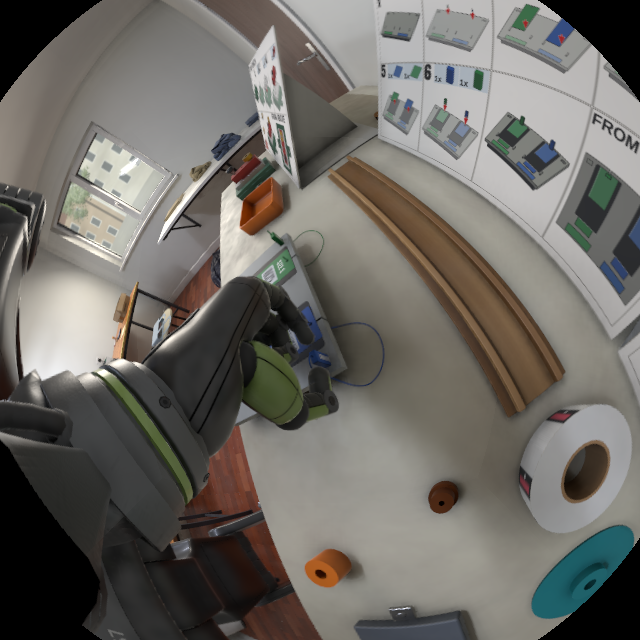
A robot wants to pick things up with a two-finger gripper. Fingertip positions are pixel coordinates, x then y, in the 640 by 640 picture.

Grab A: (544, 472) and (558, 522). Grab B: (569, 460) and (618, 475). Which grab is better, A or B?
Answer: B

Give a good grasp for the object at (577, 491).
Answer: [[514, 505], [570, 394]]

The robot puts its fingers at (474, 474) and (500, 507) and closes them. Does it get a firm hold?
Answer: No

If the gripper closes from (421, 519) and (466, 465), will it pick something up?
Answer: Yes

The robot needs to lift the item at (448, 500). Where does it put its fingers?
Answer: [[416, 490], [471, 496]]

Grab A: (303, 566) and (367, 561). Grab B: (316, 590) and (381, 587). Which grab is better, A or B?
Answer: A

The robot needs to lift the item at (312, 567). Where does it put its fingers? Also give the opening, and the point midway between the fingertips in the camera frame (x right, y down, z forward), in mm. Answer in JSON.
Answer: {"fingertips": [[311, 546], [354, 580]], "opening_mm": 59, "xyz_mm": [12, 239, 138]}

